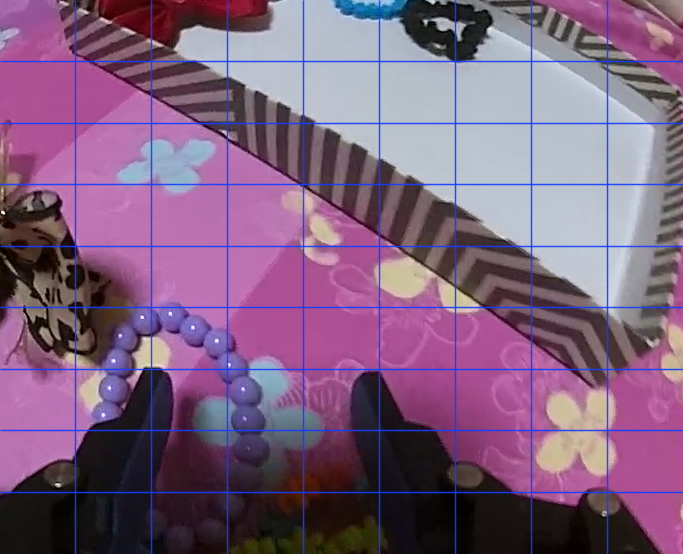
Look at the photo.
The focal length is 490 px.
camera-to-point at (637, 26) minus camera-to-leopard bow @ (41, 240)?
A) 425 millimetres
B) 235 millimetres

B

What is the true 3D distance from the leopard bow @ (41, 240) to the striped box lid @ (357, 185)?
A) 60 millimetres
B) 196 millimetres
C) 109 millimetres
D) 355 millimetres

C

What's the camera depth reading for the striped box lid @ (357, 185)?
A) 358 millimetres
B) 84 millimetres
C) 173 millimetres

C

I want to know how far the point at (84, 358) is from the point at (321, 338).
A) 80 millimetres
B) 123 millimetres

A

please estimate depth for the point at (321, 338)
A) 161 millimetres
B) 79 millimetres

A

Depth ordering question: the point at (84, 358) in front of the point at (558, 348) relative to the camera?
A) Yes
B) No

A

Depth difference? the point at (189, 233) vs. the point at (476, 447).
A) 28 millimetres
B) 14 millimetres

A

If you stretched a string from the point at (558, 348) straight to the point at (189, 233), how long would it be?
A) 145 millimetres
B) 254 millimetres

A

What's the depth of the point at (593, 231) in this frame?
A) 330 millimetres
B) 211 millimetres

B

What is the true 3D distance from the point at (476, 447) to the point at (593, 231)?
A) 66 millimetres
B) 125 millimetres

B

